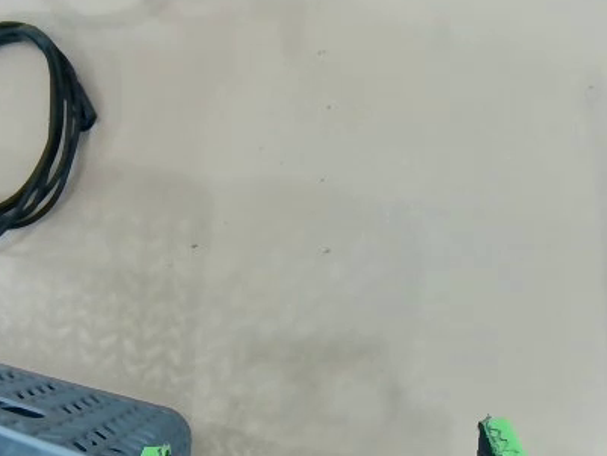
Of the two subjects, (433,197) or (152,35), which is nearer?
(433,197)

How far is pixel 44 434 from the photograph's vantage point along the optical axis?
219 mm

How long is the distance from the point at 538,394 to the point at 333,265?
0.503ft

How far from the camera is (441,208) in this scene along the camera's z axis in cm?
32.6

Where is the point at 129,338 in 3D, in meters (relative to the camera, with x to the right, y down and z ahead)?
(-0.113, 0.070, 0.337)

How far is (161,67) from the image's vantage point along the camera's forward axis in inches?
13.74

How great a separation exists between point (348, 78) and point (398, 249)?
112mm

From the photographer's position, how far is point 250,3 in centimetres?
34.7

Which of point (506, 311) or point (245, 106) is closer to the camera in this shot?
point (506, 311)

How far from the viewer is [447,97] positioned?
1.085 ft

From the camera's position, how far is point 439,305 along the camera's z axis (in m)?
0.322

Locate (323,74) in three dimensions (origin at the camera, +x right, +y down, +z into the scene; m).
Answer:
(0.012, -0.097, 0.339)

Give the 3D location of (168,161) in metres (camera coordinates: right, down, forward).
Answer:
(-0.086, -0.043, 0.343)

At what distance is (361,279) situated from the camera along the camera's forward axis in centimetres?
32.7

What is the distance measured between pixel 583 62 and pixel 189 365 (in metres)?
0.326

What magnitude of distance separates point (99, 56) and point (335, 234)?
20.6 cm

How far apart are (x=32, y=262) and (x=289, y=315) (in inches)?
7.21

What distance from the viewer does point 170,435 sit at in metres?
0.298

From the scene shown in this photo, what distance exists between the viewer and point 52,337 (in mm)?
343

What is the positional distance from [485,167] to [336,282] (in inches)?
4.57
